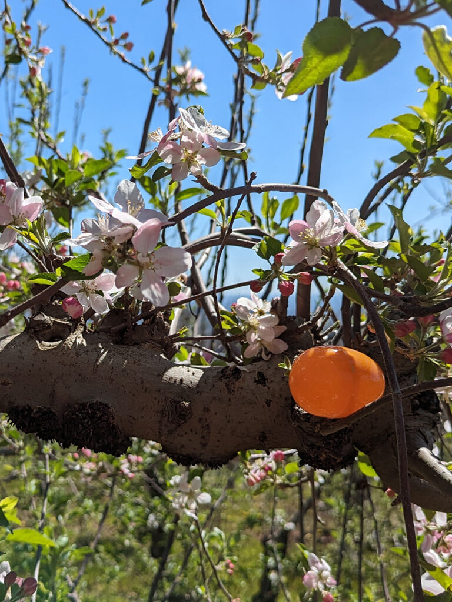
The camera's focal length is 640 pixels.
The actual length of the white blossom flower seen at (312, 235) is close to 49mm.
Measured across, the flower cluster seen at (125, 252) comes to 73mm.
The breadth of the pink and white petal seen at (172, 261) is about 18mm.
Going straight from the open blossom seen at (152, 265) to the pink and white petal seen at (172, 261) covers 13mm.
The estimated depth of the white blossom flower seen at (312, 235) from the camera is 448mm.
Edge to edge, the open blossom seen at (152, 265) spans 48mm.
